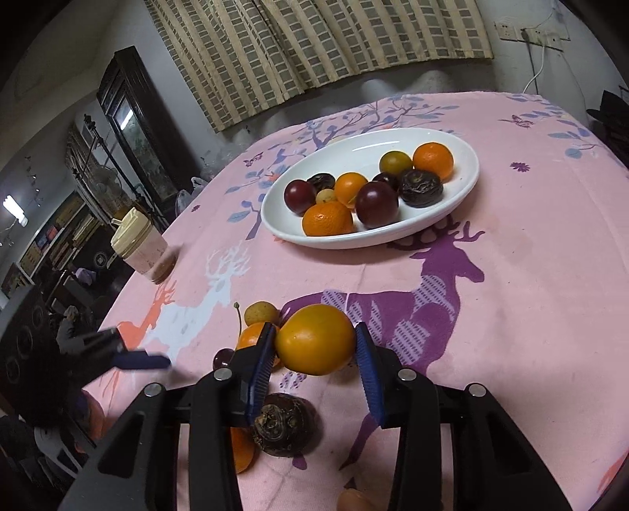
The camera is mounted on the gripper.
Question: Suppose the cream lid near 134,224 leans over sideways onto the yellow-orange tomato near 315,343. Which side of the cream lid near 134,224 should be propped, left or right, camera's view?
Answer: Right

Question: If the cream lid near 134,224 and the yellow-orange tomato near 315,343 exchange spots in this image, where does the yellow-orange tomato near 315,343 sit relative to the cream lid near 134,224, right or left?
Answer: Left

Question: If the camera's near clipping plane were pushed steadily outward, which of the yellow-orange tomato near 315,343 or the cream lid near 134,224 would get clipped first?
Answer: The yellow-orange tomato

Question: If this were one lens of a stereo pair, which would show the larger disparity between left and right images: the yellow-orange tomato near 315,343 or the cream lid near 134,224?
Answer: The yellow-orange tomato

